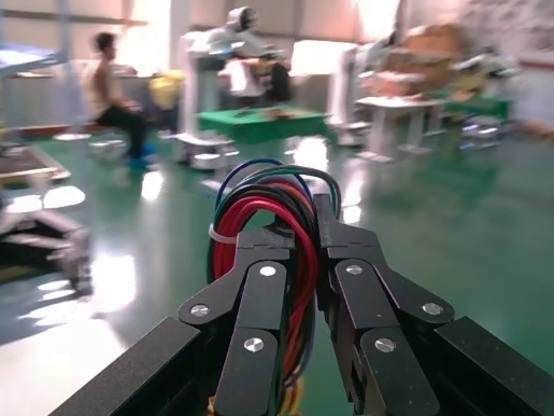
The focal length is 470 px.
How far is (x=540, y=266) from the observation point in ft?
8.826

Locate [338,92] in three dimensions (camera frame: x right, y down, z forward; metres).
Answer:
(0.658, -1.246, 5.051)

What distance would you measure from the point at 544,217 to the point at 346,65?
2.506 m

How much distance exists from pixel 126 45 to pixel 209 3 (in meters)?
0.973

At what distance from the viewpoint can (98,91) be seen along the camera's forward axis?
12.437 feet

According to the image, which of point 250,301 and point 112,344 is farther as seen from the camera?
point 112,344

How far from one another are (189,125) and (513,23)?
4.017 meters

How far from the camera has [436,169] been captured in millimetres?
4420

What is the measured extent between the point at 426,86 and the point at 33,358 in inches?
215.73

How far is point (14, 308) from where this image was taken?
1659 mm

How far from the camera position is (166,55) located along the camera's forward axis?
14.227 ft

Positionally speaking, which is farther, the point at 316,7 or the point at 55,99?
the point at 316,7

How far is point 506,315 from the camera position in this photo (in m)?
2.258

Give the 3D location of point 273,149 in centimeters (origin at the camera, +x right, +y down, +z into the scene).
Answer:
(-3.6, -61.0, 488.4)

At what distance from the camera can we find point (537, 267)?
2.672 m

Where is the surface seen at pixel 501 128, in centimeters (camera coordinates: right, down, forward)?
(266.7, -94.0, 556.6)

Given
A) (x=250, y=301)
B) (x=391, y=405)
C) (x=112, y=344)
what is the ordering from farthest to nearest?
(x=112, y=344), (x=250, y=301), (x=391, y=405)

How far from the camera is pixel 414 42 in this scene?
5.570 metres

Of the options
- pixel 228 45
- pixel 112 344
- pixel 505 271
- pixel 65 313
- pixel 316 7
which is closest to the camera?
pixel 112 344

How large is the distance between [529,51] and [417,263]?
12.869ft

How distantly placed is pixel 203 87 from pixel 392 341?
13.253 ft

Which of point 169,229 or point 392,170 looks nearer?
point 169,229

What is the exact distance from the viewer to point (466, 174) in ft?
14.035
